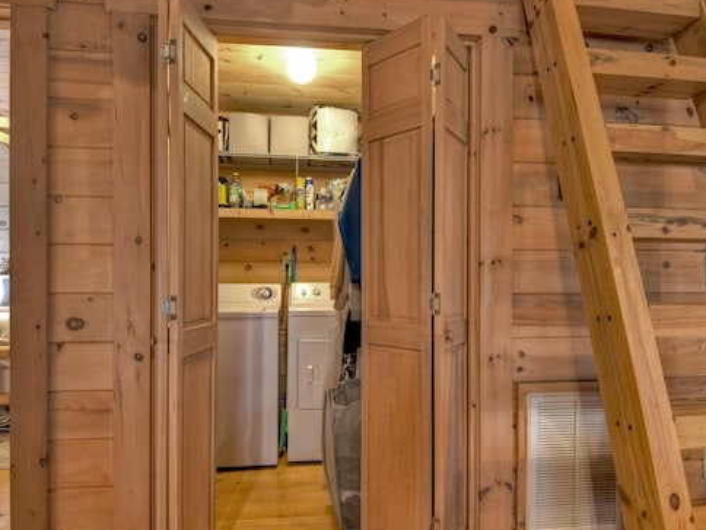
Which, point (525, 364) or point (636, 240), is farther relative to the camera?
point (525, 364)

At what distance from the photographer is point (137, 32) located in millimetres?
1471

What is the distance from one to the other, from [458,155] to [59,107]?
1.42 meters

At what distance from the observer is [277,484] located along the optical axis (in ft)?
7.23

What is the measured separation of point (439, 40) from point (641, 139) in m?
0.68

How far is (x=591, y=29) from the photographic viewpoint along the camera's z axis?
1.67 meters

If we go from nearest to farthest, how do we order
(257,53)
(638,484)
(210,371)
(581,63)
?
(638,484) → (581,63) → (210,371) → (257,53)

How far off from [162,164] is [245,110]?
189 cm

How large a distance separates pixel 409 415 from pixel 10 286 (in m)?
1.44

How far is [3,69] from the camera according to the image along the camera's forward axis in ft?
11.7

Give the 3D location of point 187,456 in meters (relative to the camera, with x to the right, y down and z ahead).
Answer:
(-0.53, 0.62, 1.36)

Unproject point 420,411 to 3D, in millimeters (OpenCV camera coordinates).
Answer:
(224, 487, 1446)

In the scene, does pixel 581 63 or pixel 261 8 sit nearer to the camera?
pixel 581 63

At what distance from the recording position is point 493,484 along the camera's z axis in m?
1.63

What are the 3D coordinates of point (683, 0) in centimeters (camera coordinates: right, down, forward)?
(109, -88, 149)

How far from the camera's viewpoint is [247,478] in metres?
2.26

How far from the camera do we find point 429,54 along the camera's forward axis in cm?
144

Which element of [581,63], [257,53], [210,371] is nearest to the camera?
[581,63]

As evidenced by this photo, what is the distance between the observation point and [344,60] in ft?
7.94

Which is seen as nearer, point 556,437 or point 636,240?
point 636,240

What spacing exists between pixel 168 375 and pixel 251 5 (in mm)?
1301

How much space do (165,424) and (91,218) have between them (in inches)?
30.2

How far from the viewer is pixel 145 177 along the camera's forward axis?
1469 millimetres
